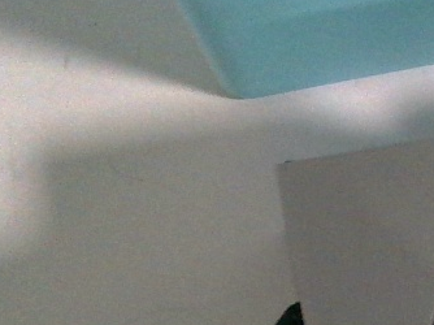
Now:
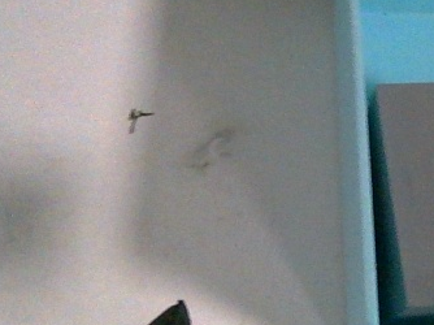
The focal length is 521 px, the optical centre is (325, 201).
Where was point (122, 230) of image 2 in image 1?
out of view
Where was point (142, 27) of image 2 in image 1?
out of view
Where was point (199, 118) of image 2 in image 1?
out of view
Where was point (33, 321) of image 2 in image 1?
out of view
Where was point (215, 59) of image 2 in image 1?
out of view
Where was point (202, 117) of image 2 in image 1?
out of view
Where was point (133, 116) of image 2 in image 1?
out of view
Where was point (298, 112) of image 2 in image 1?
out of view
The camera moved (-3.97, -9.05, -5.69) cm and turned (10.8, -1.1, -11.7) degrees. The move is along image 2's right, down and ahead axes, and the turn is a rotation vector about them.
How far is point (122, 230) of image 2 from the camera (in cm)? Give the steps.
In image 1: out of view, so can't triangulate
Depth ≈ 26.1 cm
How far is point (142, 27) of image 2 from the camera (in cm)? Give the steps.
In image 1: out of view, so can't triangulate
Depth ≈ 30.8 cm
